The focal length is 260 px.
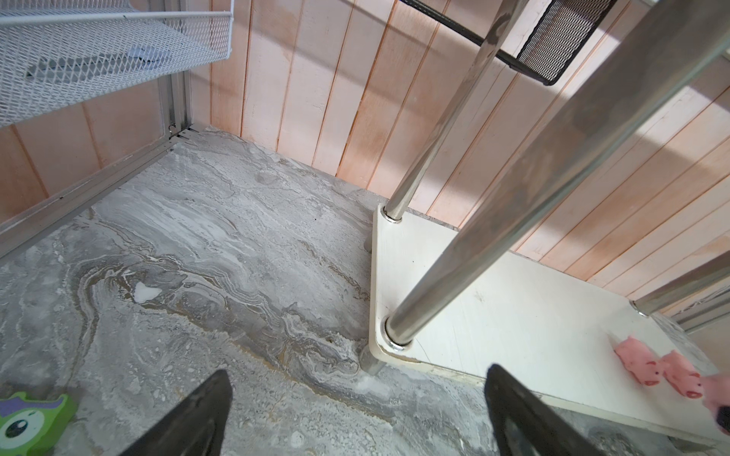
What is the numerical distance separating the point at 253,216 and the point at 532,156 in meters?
0.31

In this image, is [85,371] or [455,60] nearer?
[85,371]

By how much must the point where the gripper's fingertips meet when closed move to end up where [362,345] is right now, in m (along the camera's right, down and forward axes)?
(0.004, 0.062, 0.178)

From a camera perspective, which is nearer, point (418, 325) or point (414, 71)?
point (418, 325)

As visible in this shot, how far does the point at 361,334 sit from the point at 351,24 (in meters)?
0.39

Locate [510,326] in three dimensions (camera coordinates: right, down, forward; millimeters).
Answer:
(167, 95, 279)

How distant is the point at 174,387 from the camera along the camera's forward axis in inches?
7.71

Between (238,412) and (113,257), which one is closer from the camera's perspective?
(238,412)

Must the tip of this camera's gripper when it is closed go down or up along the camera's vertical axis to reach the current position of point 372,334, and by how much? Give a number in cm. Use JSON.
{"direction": "down", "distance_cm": 3.1}

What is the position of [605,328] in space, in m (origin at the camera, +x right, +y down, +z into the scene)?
(0.332, 0.120, 0.343)

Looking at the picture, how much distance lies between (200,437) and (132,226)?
0.28 meters

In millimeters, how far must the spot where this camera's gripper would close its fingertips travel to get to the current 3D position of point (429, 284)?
93

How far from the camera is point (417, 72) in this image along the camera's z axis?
39.0 cm

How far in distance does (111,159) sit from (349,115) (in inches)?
12.87

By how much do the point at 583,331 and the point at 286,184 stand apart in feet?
1.47

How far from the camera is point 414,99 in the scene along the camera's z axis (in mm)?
411

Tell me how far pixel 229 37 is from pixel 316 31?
131 mm

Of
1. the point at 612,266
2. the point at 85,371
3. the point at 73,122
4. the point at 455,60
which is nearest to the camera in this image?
the point at 85,371

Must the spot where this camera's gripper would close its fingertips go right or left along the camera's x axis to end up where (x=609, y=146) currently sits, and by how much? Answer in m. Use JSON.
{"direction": "right", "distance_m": 0.100}

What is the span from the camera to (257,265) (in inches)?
11.52

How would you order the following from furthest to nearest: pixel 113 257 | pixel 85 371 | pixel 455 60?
pixel 455 60 > pixel 113 257 > pixel 85 371

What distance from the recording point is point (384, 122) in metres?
0.43

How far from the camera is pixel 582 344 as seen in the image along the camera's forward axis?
30.4cm

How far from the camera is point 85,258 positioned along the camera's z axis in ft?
0.77

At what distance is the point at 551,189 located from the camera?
116 millimetres

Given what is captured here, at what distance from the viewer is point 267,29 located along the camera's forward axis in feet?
1.23

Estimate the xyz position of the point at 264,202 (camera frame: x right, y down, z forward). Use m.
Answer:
(-0.134, -0.040, 0.364)
